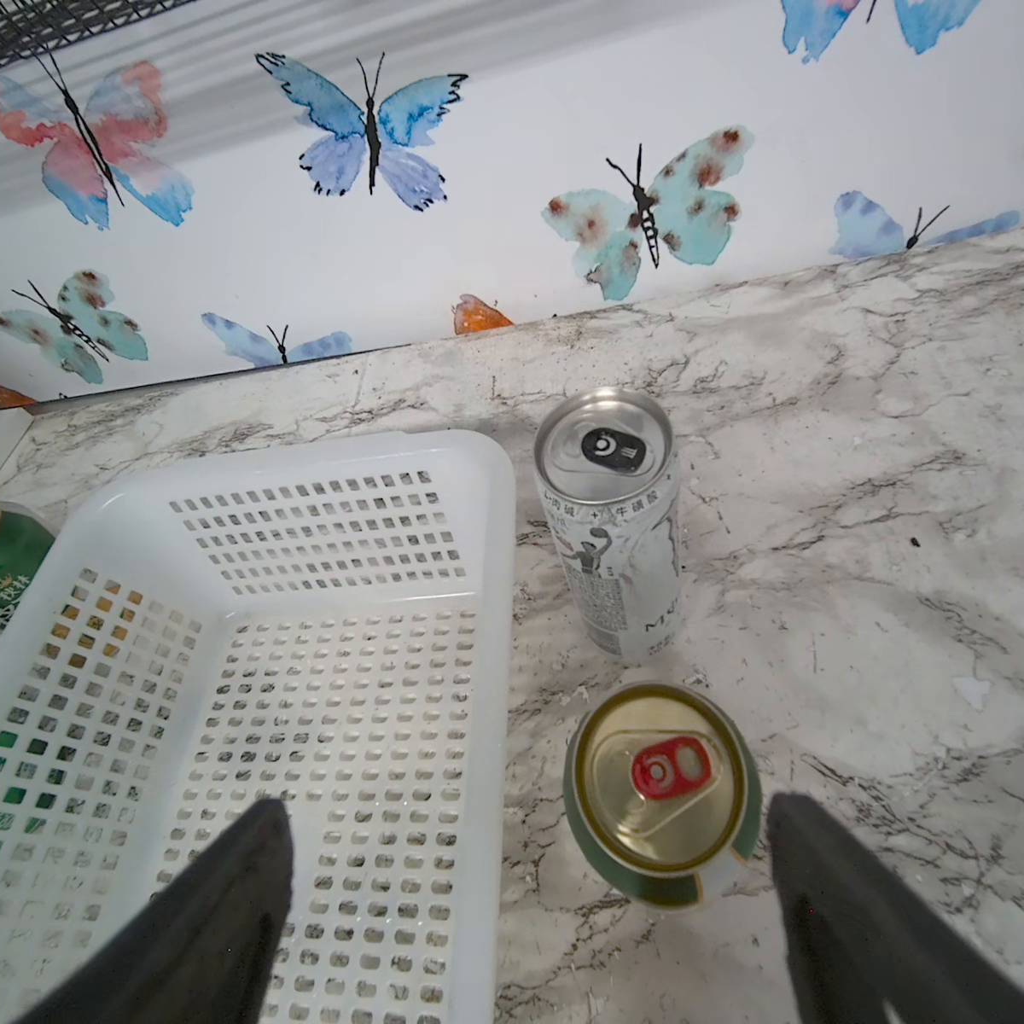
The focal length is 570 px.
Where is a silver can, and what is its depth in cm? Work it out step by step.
Position in the image: (606, 463)
Edge pixels: (552, 532), (676, 518)
Size in the image = sqrt((676 - 552)^2 + (532 - 518)^2) = 125 px
Physical size ≈ 4.8 cm
Depth = focal length * physical size / size in the image = 570 * 4.8 / 125 = 21.9 cm
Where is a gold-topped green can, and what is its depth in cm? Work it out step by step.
Position in the image: (662, 787)
Edge pixels: (577, 841), (747, 749)
Size in the image = sqrt((747 - 577)^2 + (841 - 749)^2) = 193 px
Physical size ≈ 6.0 cm
Depth = focal length * physical size / size in the image = 570 * 6.0 / 193 = 17.7 cm
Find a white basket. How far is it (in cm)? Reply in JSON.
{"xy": [258, 637], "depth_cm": 37.5}
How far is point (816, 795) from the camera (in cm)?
26.5
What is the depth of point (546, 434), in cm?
22.9
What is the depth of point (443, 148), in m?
0.42
